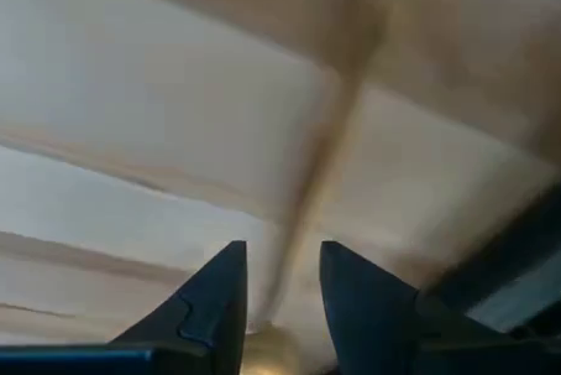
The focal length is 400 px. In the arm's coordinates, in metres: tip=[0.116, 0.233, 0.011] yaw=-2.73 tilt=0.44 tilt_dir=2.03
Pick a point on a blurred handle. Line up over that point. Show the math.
Blurred handle: pixel (324, 176)
Spot straight below the gripper: (283, 188)
Offset right in the image ≈ 0.012 m
Offset up in the image ≈ 0.005 m
Image right, in the arm's axes = (cos(yaw), sin(yaw)) = (cos(-2.73), sin(-2.73)) = (-0.916, -0.400)
Image up, in the arm's axes = (-sin(yaw), cos(yaw)) = (0.400, -0.916)
Move = offset right · image right + offset up · image up = 0.012 · (-0.916, -0.400) + 0.005 · (0.400, -0.916) = (-0.009, -0.009) m
Goal = tip + move = (0.116, 0.233) + (-0.009, -0.009) = (0.107, 0.224) m
Length of the move = √((-0.009)² + (-0.009)²) = 0.013 m
Lined up before moving (within 0.02 m)? 0.013 < 0.02, so yes
